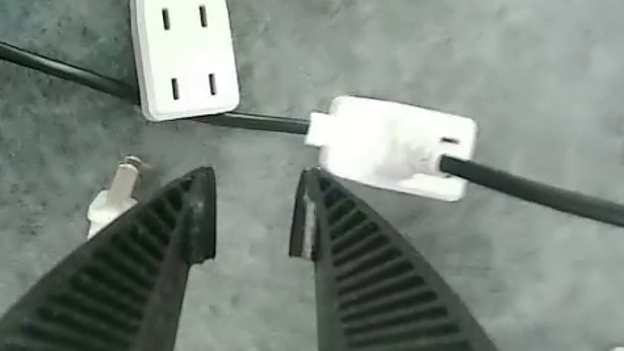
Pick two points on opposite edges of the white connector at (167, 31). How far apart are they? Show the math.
True size ≈ 3.0 cm
Edges: (133, 36), (228, 24)
Size in the image = √((228 − 133)² + (36 − 24)²) = 96 px
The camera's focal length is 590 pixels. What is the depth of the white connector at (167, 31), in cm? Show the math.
Depth = focal length × true size ÷ size in the image = 590 × 3.0 ÷ 96 = 18.4 cm
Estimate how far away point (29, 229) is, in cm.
20.0
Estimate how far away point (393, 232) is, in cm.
10.9
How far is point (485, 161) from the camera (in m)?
0.23
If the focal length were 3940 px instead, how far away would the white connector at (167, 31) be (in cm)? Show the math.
Depth = focal length × true size ÷ size in the image = 3940 × 3.0 ÷ 96 = 123.1 cm
